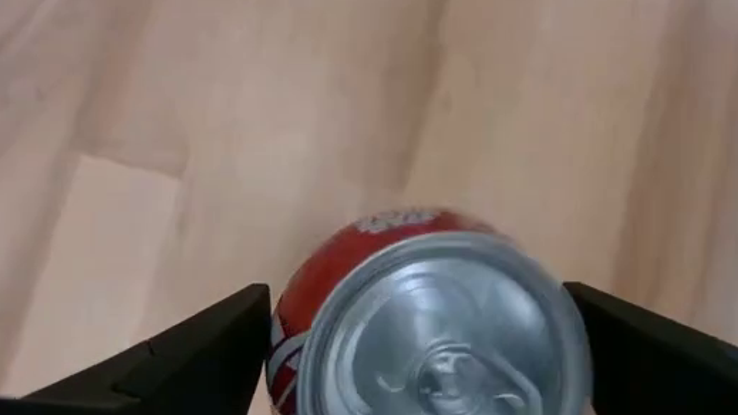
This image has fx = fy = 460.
(1) Length of the straight line joining the spot at (735, 358) and the spot at (609, 265)? I need it in centimeters. No need to be exact. Reply in plain English.
Solution: The spot at (735, 358) and the spot at (609, 265) are 17 centimeters apart.
(2) How far back from the lens is the spot at (388, 336)? I need it in centimeters. No need to be exact. Reply in plain English.
Solution: The camera's distance to the spot at (388, 336) comes out to 8 centimeters.
(3) Camera distance of the spot at (134, 70)? I need it in centimeters. No need to be exact. Reply in plain English.
Solution: The spot at (134, 70) is at a depth of 19 centimeters.
(4) Please report the distance between the lens and the spot at (609, 265). I need it in centimeters. No need to be exact. Reply in plain English.
Solution: Along the camera's viewing axis, the spot at (609, 265) is 22 centimeters out.
(5) distance camera the spot at (49, 331)
I need it in centimeters. No need to be exact. Reply in plain English.
Solution: The distance from the camera to the spot at (49, 331) is 18 centimeters.
(6) Depth of the spot at (582, 191) minus depth of the spot at (735, 358)? I need it in centimeters. No need to be exact. Reply in plain English.
Solution: How much farther the spot at (582, 191) is than the spot at (735, 358) from the camera: 16 centimeters.
(7) Report the depth value at the spot at (586, 22). I need it in centimeters. No need to be exact. Reply in plain English.
Solution: In this image, the depth of the spot at (586, 22) is roughly 23 centimeters.
